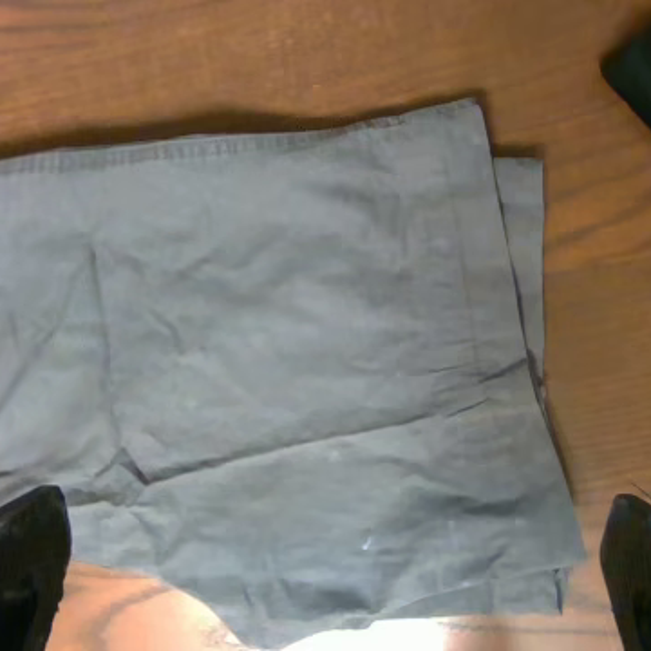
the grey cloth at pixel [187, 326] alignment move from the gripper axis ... 10.2 centimetres left, then 9.3 centimetres down.
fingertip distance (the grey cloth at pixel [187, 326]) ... 31.5 centimetres.
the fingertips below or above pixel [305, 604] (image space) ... Above.
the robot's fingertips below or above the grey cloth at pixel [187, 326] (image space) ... Below.
